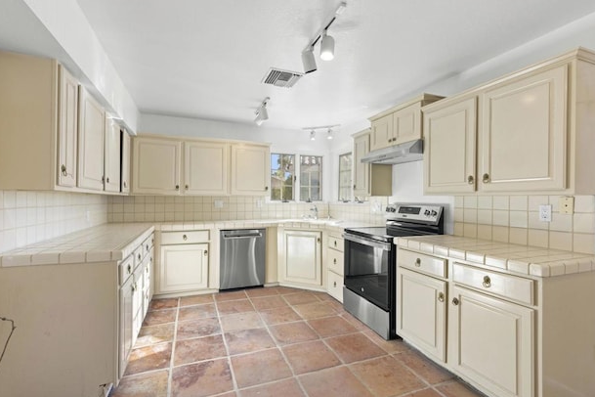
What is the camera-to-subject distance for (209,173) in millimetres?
3843

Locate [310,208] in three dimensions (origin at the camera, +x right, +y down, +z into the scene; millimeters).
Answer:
(204, 168, 4785)

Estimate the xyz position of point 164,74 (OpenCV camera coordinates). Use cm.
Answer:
(-121, -112, 264)

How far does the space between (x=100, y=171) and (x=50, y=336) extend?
1.27m

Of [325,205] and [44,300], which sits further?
[325,205]

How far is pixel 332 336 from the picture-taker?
2.58 m

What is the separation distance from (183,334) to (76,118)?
1.90 m

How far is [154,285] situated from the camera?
342 cm

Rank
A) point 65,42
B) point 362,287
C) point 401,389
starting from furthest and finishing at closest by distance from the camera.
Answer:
point 362,287, point 401,389, point 65,42

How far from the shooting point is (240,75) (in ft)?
8.71

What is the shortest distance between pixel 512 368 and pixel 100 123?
3.21 m

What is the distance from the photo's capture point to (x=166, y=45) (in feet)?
6.94

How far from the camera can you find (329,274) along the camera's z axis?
11.9 feet

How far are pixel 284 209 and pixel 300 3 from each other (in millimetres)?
3256

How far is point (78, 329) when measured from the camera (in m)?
1.68

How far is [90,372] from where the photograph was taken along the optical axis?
1694 mm

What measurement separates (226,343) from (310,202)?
2769 mm

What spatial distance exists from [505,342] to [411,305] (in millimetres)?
720

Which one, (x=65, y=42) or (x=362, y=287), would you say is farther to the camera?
(x=362, y=287)

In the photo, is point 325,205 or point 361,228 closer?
point 361,228

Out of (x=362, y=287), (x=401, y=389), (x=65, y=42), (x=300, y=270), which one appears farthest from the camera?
(x=300, y=270)

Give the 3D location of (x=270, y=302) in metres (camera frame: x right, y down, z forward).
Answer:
(-0.32, 1.21, 3.38)

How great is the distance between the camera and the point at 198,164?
149 inches
